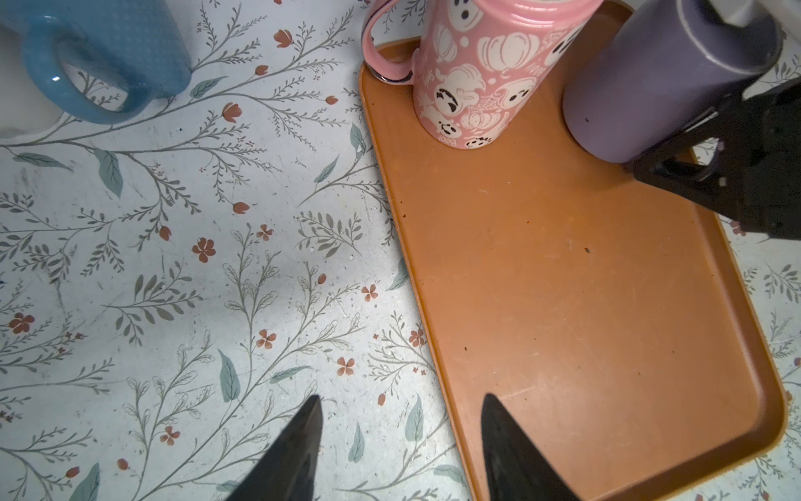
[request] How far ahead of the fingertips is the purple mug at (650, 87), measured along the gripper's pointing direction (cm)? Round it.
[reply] About 14 centimeters
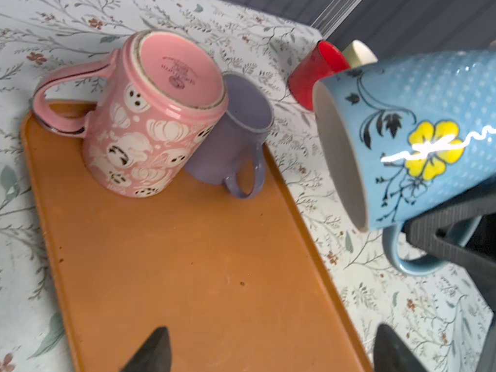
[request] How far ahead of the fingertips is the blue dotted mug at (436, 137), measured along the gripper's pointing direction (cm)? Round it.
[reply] About 7 centimeters
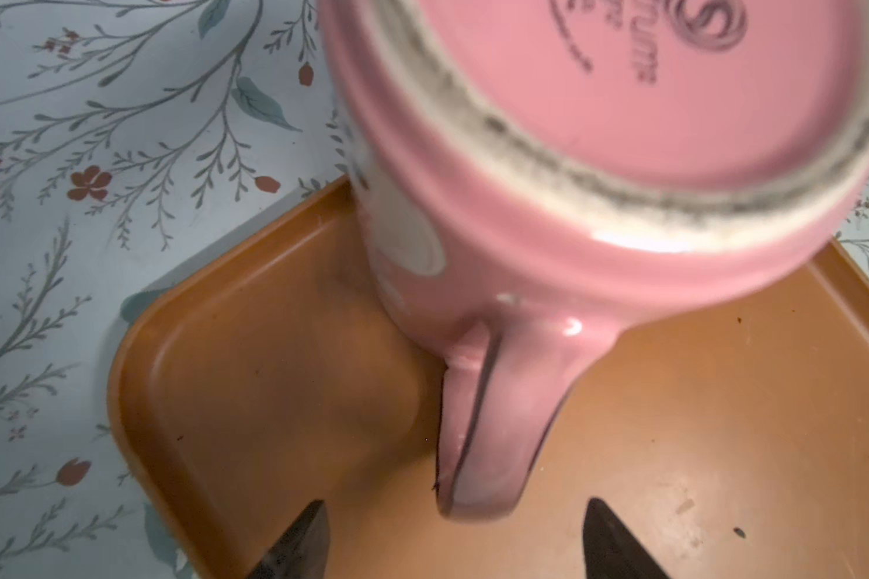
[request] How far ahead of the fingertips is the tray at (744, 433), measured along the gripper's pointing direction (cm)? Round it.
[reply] About 6 centimeters
